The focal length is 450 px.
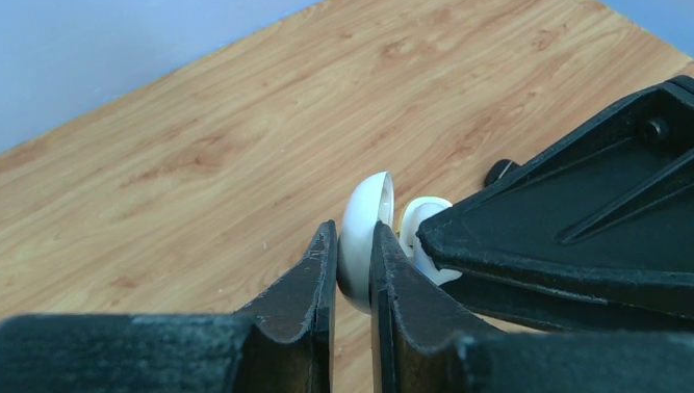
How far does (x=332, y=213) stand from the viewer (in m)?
0.513

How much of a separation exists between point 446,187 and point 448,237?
16.70 inches

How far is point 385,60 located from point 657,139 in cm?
54.8

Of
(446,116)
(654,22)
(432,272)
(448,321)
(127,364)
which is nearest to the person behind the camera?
(127,364)

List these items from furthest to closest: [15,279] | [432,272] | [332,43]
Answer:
[332,43] > [15,279] > [432,272]

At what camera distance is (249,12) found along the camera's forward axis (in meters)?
0.633

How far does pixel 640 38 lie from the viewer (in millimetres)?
680

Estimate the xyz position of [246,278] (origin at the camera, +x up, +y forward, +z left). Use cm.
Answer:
(-8.4, 47.3, 10.4)

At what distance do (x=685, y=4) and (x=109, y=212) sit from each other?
0.859 m

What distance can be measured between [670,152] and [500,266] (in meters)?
0.060

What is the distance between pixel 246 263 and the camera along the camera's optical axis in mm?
481

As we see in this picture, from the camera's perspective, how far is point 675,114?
0.381 feet

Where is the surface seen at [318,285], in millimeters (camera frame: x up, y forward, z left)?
(-18, 94, 6)

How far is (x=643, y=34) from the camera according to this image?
0.686 m

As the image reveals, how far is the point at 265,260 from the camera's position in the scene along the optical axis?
1.586 ft

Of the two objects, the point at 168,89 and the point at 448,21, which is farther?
the point at 448,21

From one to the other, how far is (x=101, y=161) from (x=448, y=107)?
0.440 metres

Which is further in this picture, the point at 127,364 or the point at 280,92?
the point at 280,92

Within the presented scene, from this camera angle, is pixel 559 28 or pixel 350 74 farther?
pixel 559 28

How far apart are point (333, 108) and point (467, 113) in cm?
17.9

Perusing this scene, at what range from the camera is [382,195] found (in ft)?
0.503

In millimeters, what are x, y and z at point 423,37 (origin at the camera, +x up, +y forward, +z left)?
(239, 665, -116)

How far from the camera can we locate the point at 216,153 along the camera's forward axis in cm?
55.0
